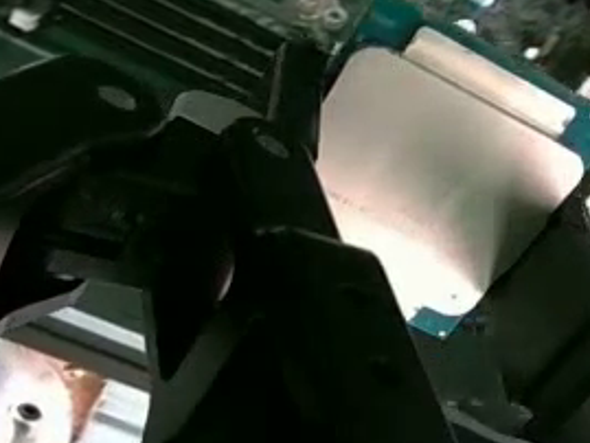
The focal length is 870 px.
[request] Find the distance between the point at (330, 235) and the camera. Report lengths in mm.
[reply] 101
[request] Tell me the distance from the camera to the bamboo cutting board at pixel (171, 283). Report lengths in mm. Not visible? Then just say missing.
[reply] missing
